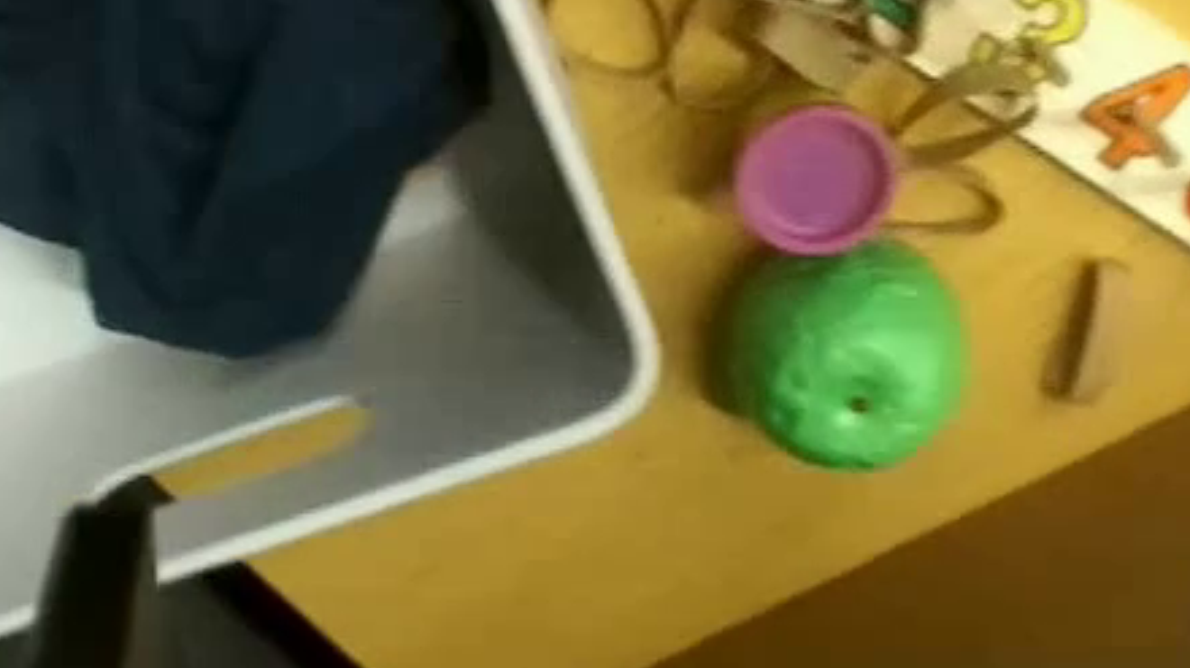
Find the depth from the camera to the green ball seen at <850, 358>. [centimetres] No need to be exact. 64 centimetres
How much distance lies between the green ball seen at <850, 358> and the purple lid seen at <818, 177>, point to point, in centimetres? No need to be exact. 6 centimetres
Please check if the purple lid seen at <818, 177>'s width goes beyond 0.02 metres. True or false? true
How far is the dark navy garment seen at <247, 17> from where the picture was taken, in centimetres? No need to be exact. 53 centimetres
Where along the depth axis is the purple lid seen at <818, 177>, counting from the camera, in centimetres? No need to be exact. 63 centimetres
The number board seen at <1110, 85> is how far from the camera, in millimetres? 656 millimetres
